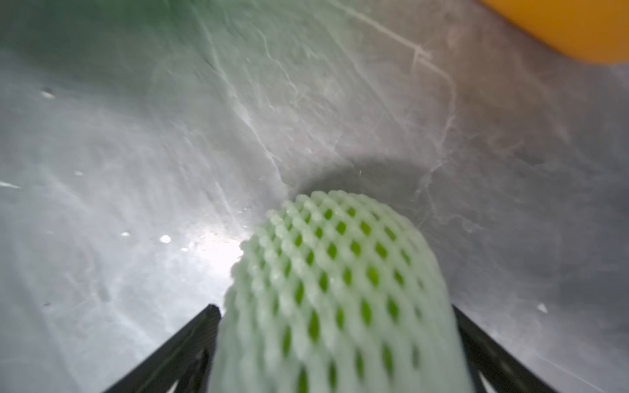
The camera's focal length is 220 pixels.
Along the approach axis, how far is the smooth yellow plastic tub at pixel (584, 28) ahead of the jaws? No need to be exact. 5 cm
In the eye-in-hand camera, how far vertically is the smooth yellow plastic tub from the gripper's approach line? No need to be exact. up by 10 cm
Relative to my fingertips, how far to the side is the smooth yellow plastic tub? No need to be exact. right by 10 cm
